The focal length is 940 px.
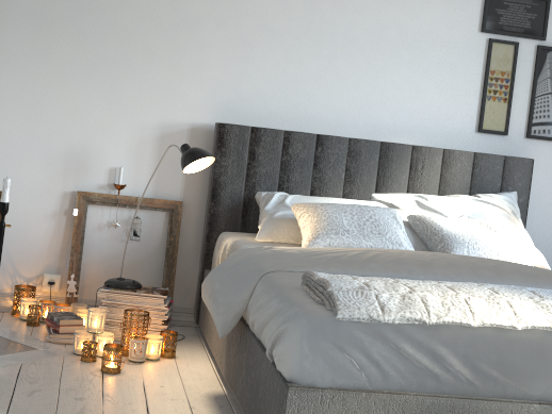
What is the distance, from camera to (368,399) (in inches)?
108

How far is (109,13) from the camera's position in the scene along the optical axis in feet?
15.2

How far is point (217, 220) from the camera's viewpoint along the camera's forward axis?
184 inches

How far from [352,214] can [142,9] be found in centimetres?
151

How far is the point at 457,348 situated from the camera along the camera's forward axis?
2.78 metres

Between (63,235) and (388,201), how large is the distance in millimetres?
1623

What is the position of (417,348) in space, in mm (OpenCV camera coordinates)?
(406, 407, 2761)

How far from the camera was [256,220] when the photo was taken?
4713 millimetres

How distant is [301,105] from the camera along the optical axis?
487cm

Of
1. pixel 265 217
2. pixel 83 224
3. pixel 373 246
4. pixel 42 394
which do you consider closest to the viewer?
pixel 42 394

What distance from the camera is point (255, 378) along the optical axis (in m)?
3.19

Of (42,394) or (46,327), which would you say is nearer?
(42,394)

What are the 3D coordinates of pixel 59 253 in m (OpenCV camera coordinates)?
(-1.08, 0.23, 4.71)

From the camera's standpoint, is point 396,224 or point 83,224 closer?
point 396,224

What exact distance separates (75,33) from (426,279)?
2198 mm

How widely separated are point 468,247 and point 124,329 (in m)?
1.55

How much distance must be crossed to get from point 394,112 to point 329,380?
8.17 ft

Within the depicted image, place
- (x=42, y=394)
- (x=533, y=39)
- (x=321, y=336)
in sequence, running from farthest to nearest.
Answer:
(x=533, y=39)
(x=42, y=394)
(x=321, y=336)

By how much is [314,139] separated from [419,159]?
1.83 ft

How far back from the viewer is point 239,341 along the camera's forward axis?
3.55 m

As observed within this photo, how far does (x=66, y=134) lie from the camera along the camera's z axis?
15.3 feet

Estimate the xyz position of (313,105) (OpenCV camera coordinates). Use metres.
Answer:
(0.20, -0.53, 4.88)

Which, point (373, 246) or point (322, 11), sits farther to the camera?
point (322, 11)
